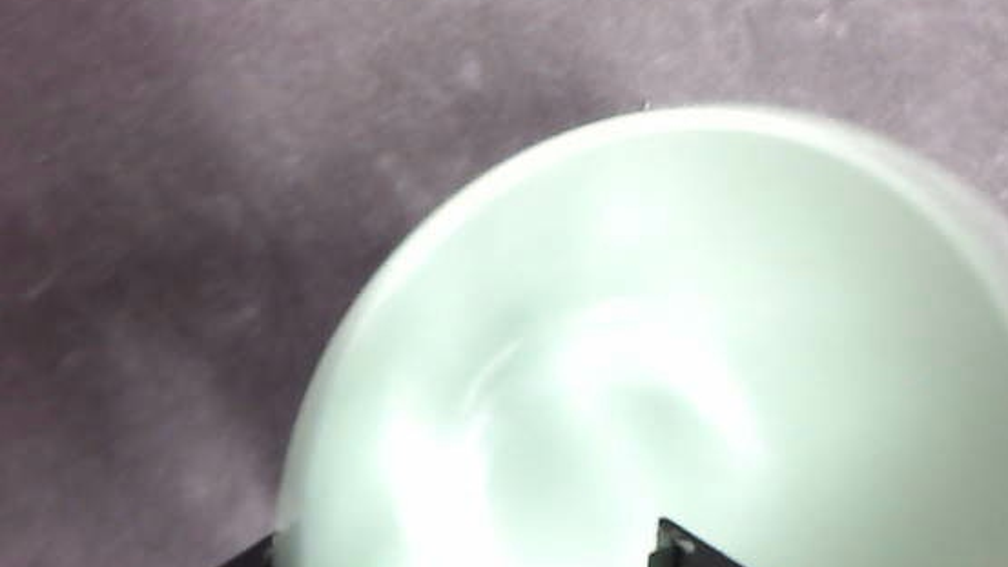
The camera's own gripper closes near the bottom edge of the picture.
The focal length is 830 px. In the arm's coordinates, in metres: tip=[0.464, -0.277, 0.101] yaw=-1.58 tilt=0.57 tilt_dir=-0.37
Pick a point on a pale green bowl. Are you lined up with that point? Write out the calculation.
Pale green bowl: at (746, 325)
Spot straight below the gripper: (426, 542)
Gap right in the image ≈ 0.075 m
Gap up in the image ≈ 0.050 m
Image right, in the arm's axes = (cos(yaw), sin(yaw)) = (cos(-1.58), sin(-1.58)) = (-0.009, -1.000)
Image up, in the arm's axes = (-sin(yaw), cos(yaw)) = (1.000, -0.009)
Move = gap right × image right + gap up × image up = 0.075 × (-0.009, -1.000) + 0.050 × (1.000, -0.009) = (0.049, -0.075) m
Goal = tip + move = (0.464, -0.277) + (0.049, -0.075) = (0.513, -0.352) m
Distance to move = √(0.049² + (-0.075)²) = 0.090 m
Lined up (within 0.02 m)? 0.090 ≥ 0.02, so no
